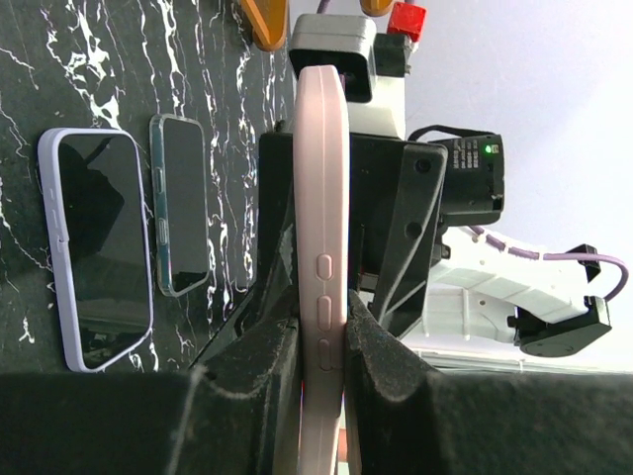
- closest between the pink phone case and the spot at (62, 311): the pink phone case
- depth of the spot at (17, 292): 22.8 cm
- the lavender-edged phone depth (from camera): 26.8 cm
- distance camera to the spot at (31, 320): 23.8 cm
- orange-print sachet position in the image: not in view
